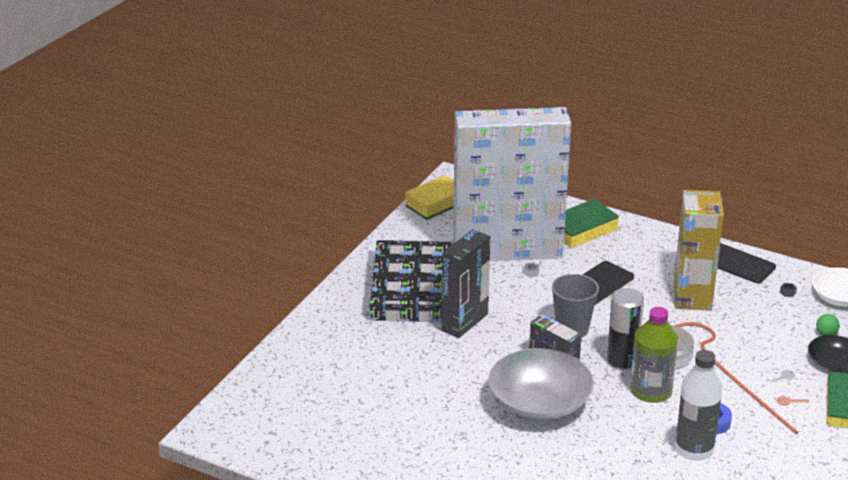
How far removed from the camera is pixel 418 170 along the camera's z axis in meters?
4.584

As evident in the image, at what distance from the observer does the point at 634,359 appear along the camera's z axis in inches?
109.15

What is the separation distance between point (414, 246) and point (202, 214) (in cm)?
141.7

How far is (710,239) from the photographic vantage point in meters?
2.919

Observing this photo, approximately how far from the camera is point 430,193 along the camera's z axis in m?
3.253

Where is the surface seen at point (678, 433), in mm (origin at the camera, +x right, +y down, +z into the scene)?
(393, 299, 2669)

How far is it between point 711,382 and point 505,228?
2.006 feet

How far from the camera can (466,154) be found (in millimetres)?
2994

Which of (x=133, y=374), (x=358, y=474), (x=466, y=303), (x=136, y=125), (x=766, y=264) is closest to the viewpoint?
(x=358, y=474)

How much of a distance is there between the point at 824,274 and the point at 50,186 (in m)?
2.232

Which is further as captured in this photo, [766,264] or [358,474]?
[766,264]

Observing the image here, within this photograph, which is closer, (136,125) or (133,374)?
(133,374)

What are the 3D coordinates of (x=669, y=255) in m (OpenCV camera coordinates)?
(0.447, 0.028, 3.143)

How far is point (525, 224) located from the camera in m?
3.085

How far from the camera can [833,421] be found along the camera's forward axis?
8.971ft

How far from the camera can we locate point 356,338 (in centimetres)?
292.9

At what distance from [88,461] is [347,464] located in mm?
1115

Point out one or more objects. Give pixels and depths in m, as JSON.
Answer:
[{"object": "sponge", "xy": [588, 222], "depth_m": 3.176}, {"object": "box", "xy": [698, 250], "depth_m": 2.933}]
